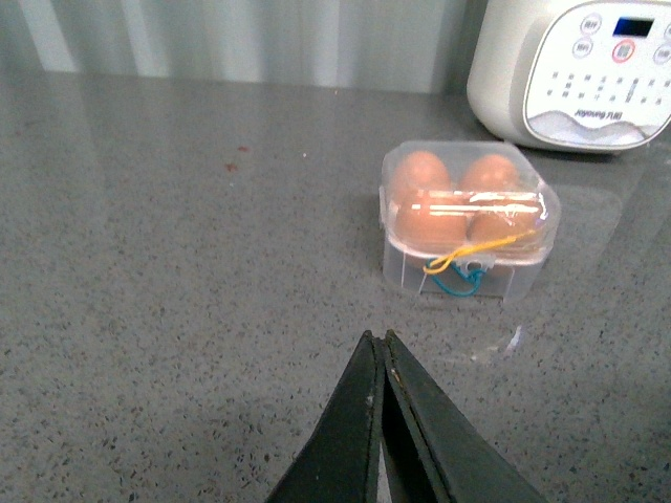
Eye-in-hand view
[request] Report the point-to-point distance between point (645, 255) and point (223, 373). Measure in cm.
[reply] 31.4
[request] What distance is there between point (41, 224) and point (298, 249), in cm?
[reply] 18.9
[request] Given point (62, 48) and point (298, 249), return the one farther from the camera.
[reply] point (62, 48)
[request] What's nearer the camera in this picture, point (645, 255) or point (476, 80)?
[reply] point (645, 255)
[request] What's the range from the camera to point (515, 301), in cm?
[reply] 25.9
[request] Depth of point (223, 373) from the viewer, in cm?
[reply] 20.3
